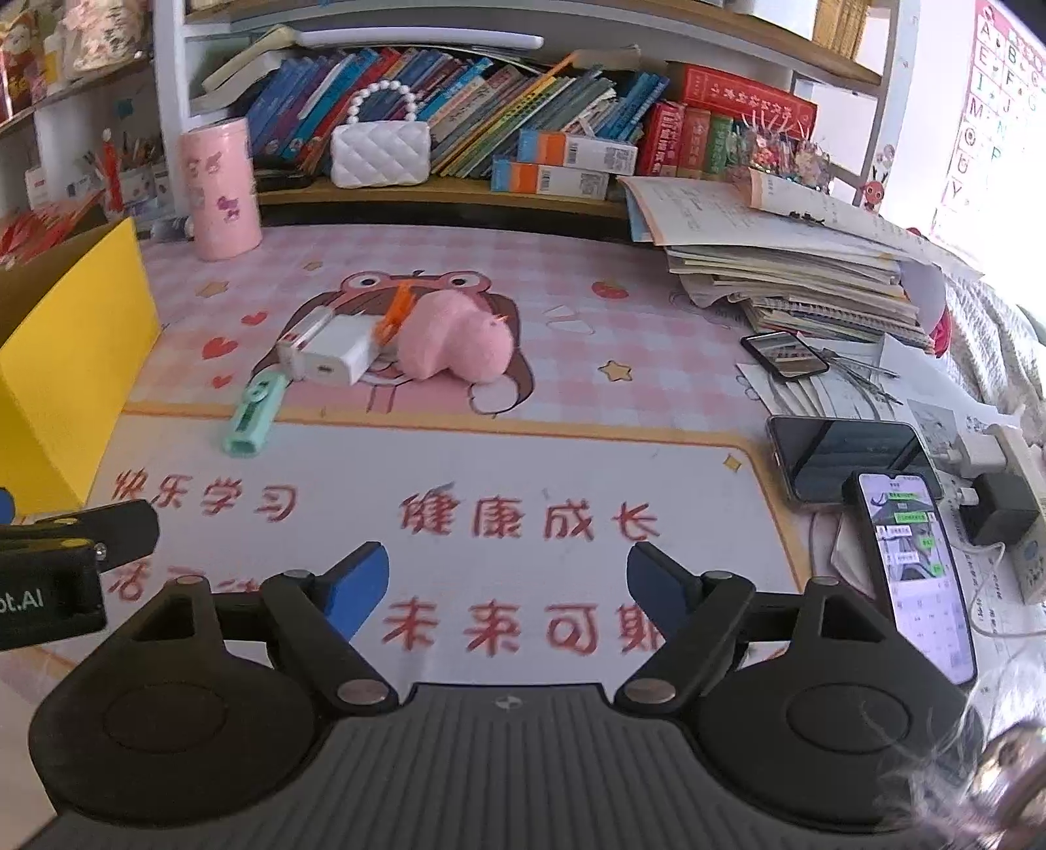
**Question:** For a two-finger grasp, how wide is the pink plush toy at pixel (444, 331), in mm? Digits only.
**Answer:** 78

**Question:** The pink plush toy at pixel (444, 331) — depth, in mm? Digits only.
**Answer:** 318

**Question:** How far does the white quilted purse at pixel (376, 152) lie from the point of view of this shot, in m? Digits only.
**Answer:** 0.527

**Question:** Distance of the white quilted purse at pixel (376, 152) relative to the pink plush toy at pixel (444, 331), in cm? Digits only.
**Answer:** 37.5

